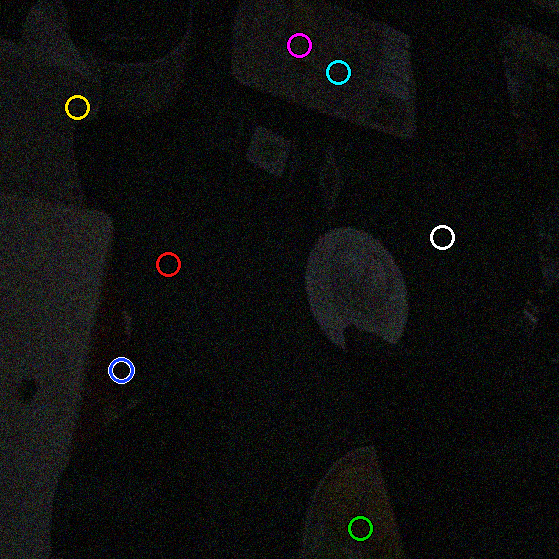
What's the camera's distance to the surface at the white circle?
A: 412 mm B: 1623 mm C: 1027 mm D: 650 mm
A: 412 mm
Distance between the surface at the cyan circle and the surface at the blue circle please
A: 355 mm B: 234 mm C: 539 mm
A: 355 mm
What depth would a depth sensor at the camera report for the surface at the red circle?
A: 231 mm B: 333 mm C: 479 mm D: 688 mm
B: 333 mm
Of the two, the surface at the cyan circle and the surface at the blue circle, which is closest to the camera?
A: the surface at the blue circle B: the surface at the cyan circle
A: the surface at the blue circle
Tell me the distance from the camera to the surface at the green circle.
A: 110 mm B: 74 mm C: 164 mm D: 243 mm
D: 243 mm
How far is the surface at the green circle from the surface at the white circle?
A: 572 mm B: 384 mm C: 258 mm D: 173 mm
C: 258 mm
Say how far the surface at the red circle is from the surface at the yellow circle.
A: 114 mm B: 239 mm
A: 114 mm
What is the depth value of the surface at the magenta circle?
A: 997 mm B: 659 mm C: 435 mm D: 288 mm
C: 435 mm
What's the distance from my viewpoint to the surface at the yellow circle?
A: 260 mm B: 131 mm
A: 260 mm
